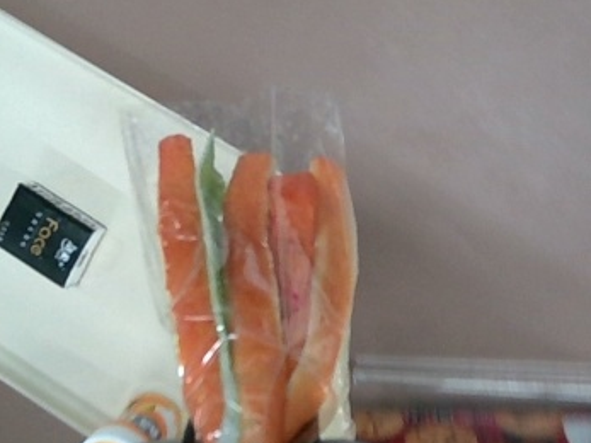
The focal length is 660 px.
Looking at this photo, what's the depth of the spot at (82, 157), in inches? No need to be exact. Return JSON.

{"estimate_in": 21}

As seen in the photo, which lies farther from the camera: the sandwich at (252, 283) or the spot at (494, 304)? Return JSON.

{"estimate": "spot at (494, 304)"}

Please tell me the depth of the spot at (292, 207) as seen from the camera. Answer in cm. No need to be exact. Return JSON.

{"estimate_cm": 16}

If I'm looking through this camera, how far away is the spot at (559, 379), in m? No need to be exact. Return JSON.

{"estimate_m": 0.49}

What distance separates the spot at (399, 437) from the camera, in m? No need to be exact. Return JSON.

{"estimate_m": 0.44}

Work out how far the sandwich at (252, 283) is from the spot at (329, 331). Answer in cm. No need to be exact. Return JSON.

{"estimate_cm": 2}

